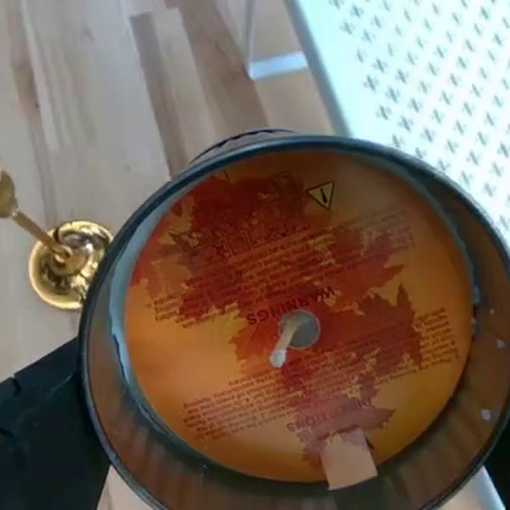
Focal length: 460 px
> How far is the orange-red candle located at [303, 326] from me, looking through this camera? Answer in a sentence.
The distance from the camera to the orange-red candle located at [303, 326] is 3.5 inches.
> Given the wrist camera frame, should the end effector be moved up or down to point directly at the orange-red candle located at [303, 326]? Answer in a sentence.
Seen from the hand camera, aiming at the orange-red candle located at [303, 326] calls for a shift up.
